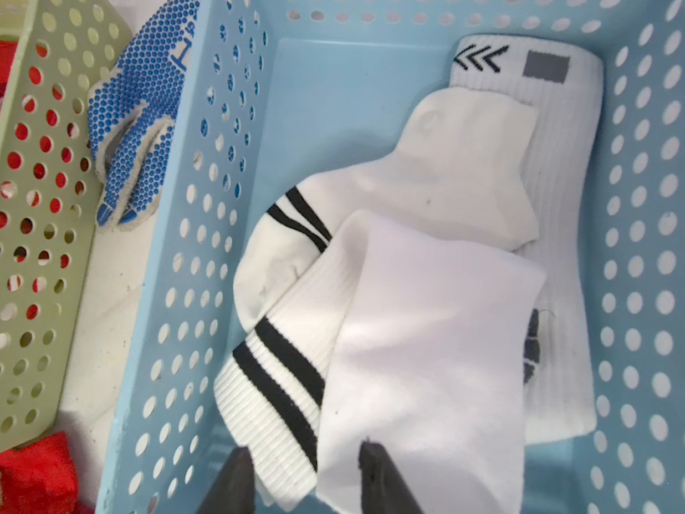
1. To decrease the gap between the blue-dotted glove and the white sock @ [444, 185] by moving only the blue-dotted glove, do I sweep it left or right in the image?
right
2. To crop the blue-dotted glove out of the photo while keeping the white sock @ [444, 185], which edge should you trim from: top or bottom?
top
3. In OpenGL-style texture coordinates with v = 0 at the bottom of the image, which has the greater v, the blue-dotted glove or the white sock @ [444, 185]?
the blue-dotted glove
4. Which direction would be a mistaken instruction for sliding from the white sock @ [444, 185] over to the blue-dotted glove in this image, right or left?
right
